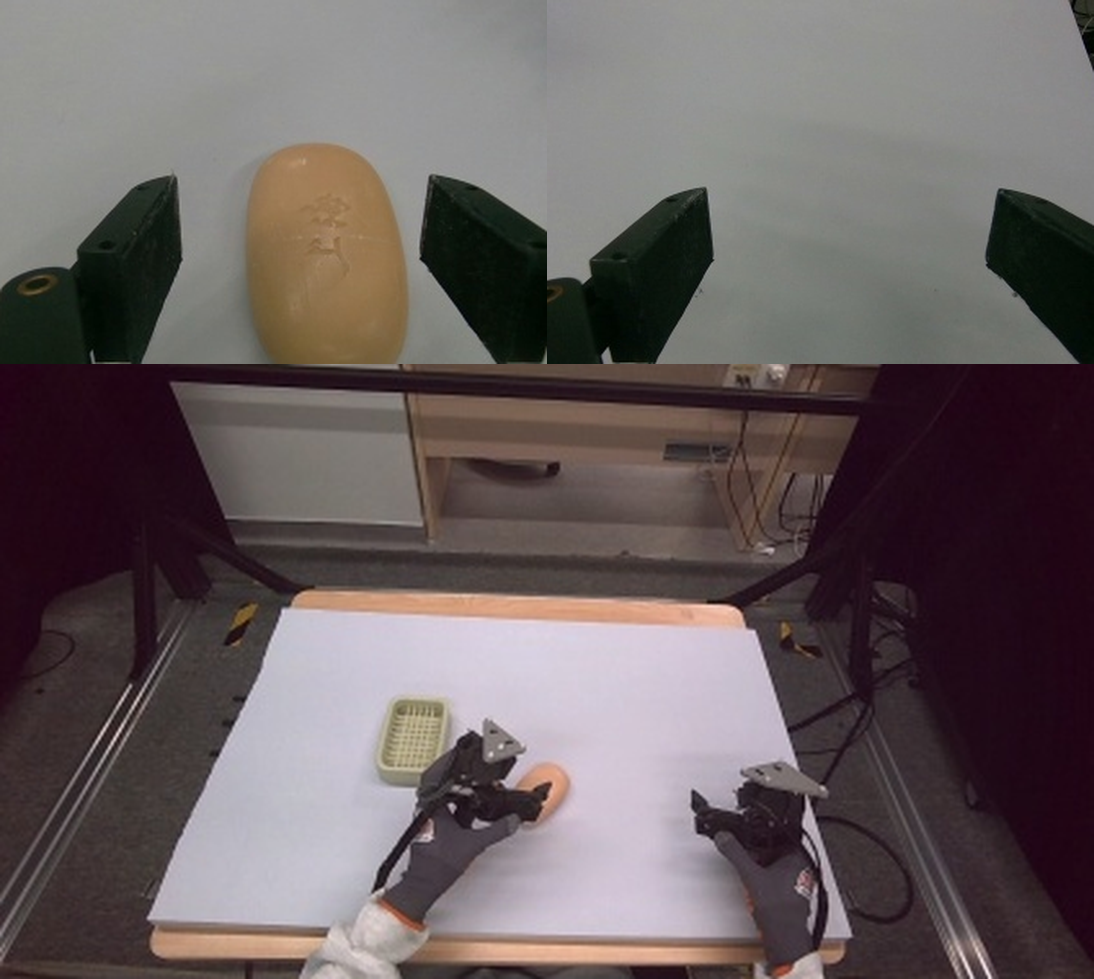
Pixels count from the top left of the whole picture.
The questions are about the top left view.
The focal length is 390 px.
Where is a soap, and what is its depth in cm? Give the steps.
Pixel: (325, 260)
Edge pixels: (246, 263), (404, 263)
Span in the image = 404 - 246 = 158 px
True span ≈ 5.5 cm
Distance = focal length × true span / span in the image = 390 × 5.5 / 158 = 13.6 cm
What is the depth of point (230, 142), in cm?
18.6
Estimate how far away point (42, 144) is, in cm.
18.3
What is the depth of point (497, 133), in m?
0.192
